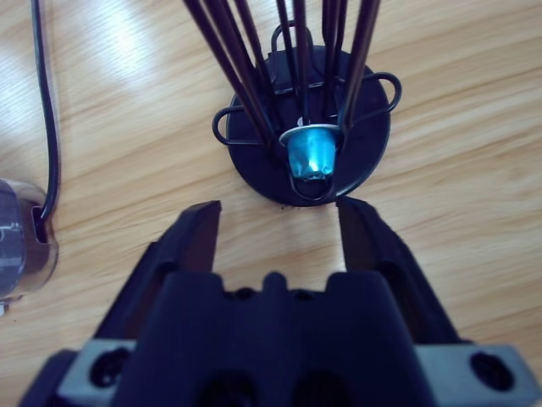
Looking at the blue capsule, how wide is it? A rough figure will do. 3 centimeters
